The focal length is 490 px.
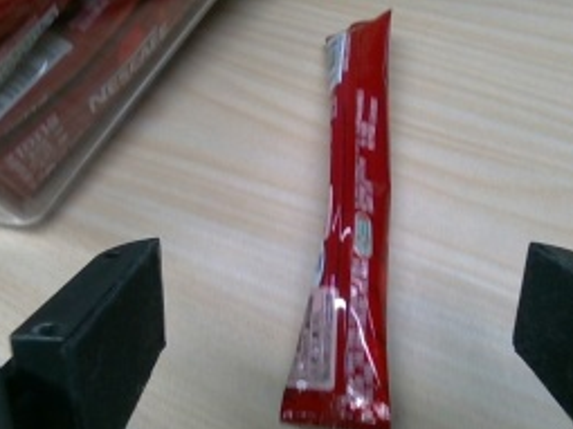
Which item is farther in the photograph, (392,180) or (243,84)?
(243,84)

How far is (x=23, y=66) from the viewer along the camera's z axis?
0.12m

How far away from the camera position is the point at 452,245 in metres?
0.15

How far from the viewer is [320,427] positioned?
0.391 feet

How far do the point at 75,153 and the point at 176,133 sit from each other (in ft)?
0.12

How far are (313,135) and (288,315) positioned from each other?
0.07m

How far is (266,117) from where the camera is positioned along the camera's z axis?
176 millimetres

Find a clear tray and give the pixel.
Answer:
(28,86)

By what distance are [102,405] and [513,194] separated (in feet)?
0.45

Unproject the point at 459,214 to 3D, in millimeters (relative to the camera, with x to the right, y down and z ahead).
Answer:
(54, 0, 153)

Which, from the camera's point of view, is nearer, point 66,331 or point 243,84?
point 66,331

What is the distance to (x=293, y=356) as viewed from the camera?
0.424 feet

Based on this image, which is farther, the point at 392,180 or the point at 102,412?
the point at 392,180

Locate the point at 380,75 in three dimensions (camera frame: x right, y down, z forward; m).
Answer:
(0.032, -0.047, 0.167)

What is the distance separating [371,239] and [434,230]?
0.03 m

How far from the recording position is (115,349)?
74 millimetres

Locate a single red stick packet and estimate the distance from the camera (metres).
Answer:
(349, 232), 0.135 metres

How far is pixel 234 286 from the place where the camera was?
14.0 centimetres

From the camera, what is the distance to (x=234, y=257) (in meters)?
0.14
